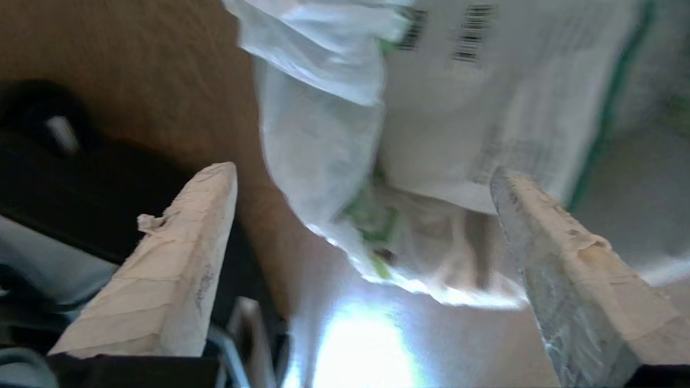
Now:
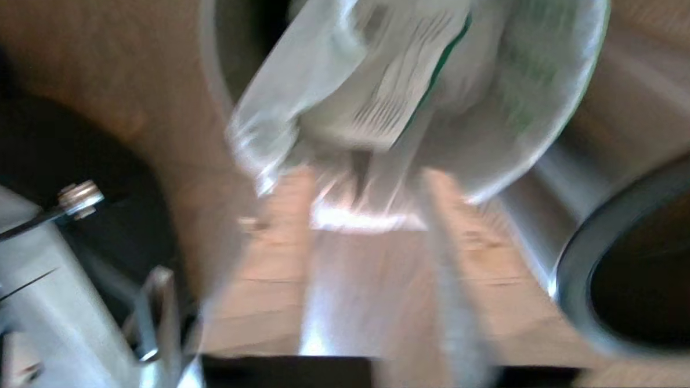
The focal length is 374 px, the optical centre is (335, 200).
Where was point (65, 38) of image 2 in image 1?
[129, 77]
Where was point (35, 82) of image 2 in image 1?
[109, 125]
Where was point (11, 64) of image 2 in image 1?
[87, 112]
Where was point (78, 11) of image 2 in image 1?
[137, 49]
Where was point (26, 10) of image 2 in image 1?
[92, 57]
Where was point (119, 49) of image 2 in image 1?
[180, 80]
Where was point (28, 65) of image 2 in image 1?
[101, 110]
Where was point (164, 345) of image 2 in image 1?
[258, 373]
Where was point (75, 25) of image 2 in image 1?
[136, 64]
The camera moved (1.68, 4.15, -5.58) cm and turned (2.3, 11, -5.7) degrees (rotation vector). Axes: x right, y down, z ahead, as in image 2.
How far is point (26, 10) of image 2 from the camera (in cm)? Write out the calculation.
Match in image 1: (92, 57)
Lens distortion: small
Corrected for the turn = (92, 57) rotated by (-2.3, -11, 5.7) degrees = (-2, 22)
Shift in x = -2 − 26 = -28 px
Pixels from centre = -2 − 335 = -337 px
Depth = (focal length × move right − pixels from centre × move ahead) / shift = (374 × 1.68 − (-337) × (-5.58)) / (-28) = (628.32 − 1880.46) / (-28) = -1252.14 / (-28) = 44.7 cm
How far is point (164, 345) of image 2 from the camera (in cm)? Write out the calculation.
Match in image 1: (258, 373)
Lens distortion: small
Corrected for the turn = (258, 373) rotated by (-2.3, -11, 5.7) degrees = (157, 391)
Shift in y = 391 − 345 = 46 px
Pixels from centre = 391 − 200 = 191 px
Depth = (focal length × move down − pixels from centre × move ahead) / shift = (374 × 4.15 − 191 × (-5.58)) / 46 = (1552.1 − (-1065.78)) / 46 = 2617.88 / 46 = 56.9 cm
